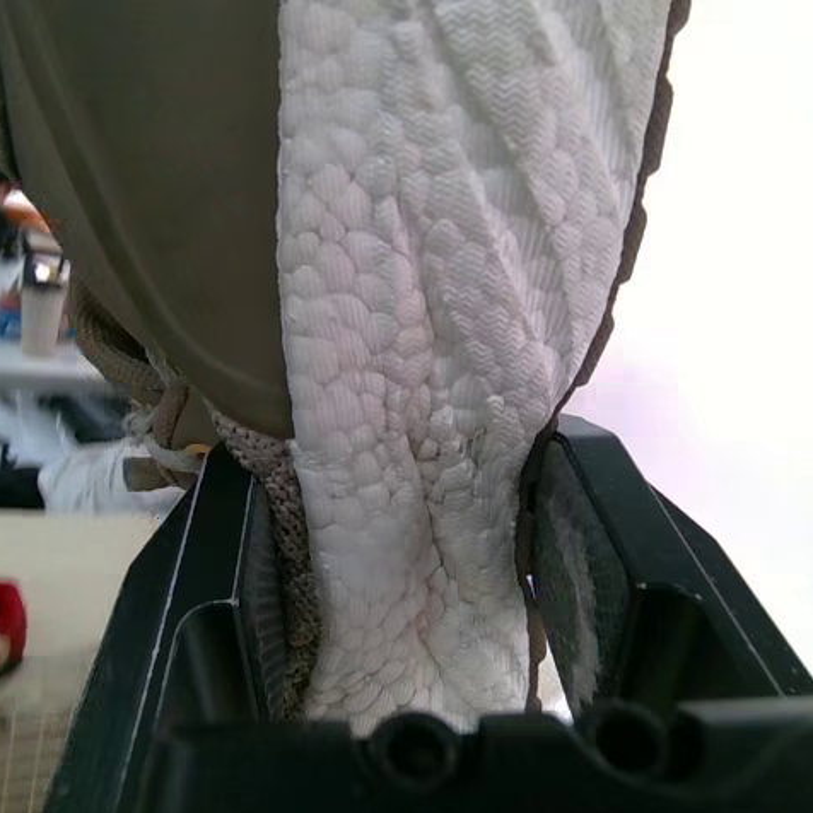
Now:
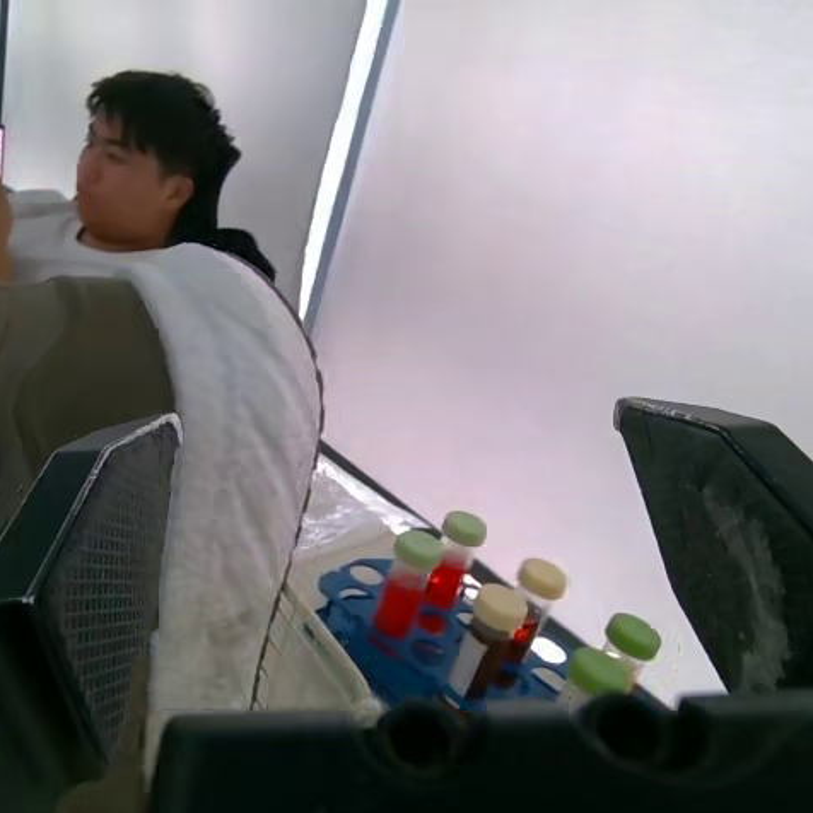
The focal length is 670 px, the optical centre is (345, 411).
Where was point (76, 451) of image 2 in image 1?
on the gripper
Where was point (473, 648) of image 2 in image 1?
out of view
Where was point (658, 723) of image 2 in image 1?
on the gripper
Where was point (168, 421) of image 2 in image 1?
on the gripper
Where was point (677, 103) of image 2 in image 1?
out of view
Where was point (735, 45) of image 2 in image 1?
out of view
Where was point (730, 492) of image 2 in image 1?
on the gripper
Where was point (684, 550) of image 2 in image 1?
on the gripper
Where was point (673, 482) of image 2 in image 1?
on the gripper
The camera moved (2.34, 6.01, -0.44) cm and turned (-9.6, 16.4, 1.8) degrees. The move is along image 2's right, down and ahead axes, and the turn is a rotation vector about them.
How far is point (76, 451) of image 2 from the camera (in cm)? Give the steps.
Match in image 1: it moves with the camera, so can't triangulate
Depth by eye: about 8.0 cm
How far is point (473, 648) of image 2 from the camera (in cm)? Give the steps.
Match in image 1: out of view, so can't triangulate
Depth by eye: about 47.7 cm
